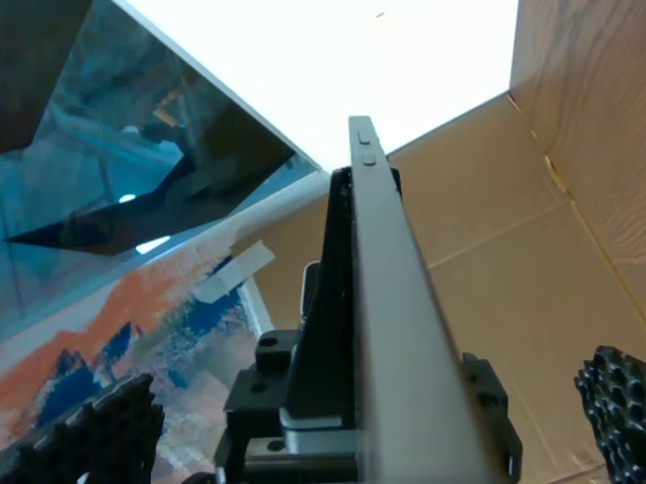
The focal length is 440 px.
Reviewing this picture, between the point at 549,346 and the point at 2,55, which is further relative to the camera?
the point at 549,346

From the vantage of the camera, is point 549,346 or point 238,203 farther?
point 238,203

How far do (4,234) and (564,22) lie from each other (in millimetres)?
842

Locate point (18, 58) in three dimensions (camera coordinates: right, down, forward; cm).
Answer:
(-30.7, -18.6, 45.9)

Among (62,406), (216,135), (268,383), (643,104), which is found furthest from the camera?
(62,406)

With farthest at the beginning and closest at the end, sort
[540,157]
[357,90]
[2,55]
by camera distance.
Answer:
[540,157]
[357,90]
[2,55]

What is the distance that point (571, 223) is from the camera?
683mm

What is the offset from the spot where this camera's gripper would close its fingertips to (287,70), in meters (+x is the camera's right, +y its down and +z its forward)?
(-0.047, -0.237, 0.422)

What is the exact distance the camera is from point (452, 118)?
0.754m

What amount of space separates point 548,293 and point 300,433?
26.54 inches

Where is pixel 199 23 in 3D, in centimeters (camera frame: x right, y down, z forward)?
(-11.6, -20.9, 42.1)

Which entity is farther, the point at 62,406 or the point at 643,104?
the point at 62,406

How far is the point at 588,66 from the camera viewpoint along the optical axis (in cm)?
43.3

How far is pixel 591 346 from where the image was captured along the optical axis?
0.658 meters

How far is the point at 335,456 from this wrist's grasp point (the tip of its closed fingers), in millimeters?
44

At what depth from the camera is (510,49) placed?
24.50 inches

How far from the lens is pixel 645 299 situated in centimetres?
59.1

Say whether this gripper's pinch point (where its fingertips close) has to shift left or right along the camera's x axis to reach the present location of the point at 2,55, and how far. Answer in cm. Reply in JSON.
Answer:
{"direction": "left", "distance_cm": 32.4}

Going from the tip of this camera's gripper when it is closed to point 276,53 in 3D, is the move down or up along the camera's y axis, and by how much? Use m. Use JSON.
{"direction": "up", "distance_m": 0.245}

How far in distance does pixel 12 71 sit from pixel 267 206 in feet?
1.465

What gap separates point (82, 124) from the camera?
56.8 centimetres

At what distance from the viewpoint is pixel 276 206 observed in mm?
840

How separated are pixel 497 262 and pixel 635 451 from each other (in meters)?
0.686

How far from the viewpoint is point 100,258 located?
0.906 m

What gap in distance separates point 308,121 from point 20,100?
1.110 feet

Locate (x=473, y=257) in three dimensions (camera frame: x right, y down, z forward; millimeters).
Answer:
(259, 26, 735)

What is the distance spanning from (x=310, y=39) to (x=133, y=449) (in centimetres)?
47.5
